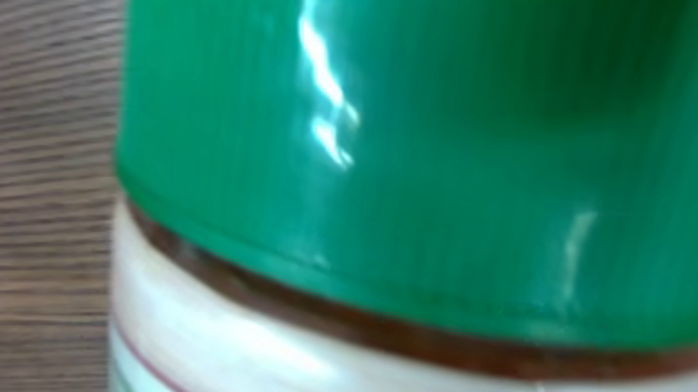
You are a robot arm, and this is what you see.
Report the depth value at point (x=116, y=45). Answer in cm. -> 11.8 cm.
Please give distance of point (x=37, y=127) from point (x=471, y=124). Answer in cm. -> 10.1 cm.
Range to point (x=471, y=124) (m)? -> 0.090 m.
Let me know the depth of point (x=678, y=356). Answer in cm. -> 9.1 cm.
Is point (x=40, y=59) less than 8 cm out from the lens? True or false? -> False.
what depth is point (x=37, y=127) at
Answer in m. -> 0.131 m.
